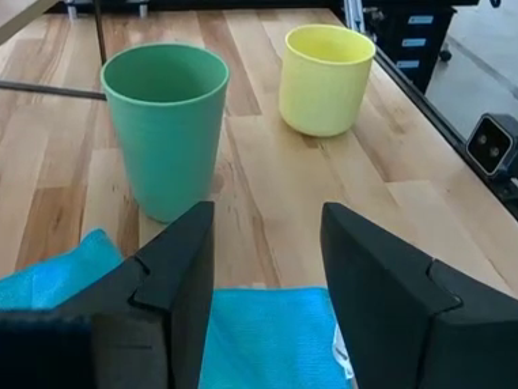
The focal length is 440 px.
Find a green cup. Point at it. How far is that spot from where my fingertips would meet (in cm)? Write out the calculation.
Where the fingertips would meet: at (276, 225), depth ~ 11.0 cm
Green cup: at (165, 123), depth ~ 27.2 cm
Ahead = object depth - fingertip depth = 27.2 - 11.0 = 16.2 cm
Right of the fingertips ~ -5.4 cm
Down from the fingertips ~ -3.5 cm
Distance = sqrt(ahead**2 + right**2 + down**2) = sqrt(16.2**2 + (-5.4)**2 + (-3.5)**2) = 17.4 cm
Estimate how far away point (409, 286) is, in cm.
6.6
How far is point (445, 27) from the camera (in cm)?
78.6
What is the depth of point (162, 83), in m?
0.339
